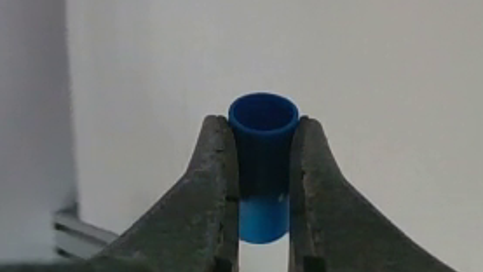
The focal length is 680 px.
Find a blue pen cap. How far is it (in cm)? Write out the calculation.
Pixel: (262, 117)
Edge pixels: (264, 93), (264, 243)
Apparent size = 243 - 93 = 150 px
Physical size ≈ 3.3 cm
Distance from the camera = focal length · physical size / apparent size = 680 · 3.3 / 150 = 15.0 cm
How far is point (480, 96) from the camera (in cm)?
36.5
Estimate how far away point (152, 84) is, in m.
0.618
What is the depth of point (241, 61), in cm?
51.7
